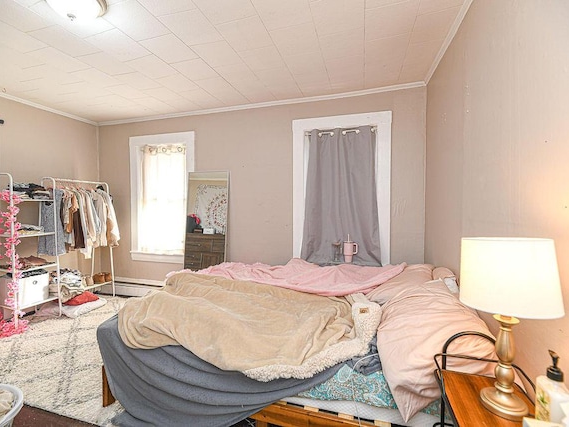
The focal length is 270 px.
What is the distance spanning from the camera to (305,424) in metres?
1.32

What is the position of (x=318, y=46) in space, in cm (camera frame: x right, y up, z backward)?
(26, 130, -213)

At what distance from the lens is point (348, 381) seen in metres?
1.28

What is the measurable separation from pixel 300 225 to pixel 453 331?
2144 millimetres

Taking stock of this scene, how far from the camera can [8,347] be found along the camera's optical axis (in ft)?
8.10

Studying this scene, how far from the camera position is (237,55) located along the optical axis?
226 cm

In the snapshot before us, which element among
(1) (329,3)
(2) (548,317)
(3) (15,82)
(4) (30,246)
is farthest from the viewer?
(4) (30,246)

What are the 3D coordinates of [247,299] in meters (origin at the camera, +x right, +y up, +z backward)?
(-0.27, -0.63, -2.01)

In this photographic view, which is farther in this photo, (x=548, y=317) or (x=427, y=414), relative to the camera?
(x=427, y=414)

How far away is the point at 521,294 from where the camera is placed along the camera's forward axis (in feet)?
2.39

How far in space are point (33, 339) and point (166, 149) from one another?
8.31 ft

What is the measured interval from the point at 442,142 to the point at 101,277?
14.4 ft

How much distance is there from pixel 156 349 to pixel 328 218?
6.80ft

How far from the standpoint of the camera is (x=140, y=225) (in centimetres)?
394

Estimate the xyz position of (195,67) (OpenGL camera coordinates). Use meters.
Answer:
(-0.80, 1.31, -2.46)

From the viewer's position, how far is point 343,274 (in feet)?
8.05

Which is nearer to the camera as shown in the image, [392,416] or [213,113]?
[392,416]

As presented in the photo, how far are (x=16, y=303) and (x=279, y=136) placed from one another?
10.7ft

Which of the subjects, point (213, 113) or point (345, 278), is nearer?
point (345, 278)

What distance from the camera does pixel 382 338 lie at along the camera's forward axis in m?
1.30

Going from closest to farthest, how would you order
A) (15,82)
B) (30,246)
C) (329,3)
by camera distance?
1. (329,3)
2. (15,82)
3. (30,246)

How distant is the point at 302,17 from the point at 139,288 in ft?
12.6

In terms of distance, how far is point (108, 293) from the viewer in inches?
160
